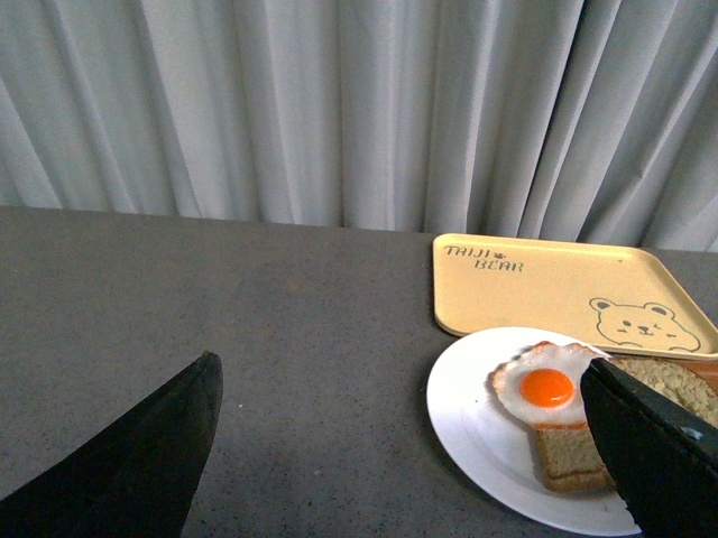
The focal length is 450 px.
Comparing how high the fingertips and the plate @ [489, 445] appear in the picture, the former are higher.
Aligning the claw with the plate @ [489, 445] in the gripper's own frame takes 10cm to the right and 23cm down.
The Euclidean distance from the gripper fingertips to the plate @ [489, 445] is 30cm.
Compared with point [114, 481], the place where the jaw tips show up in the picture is higher.
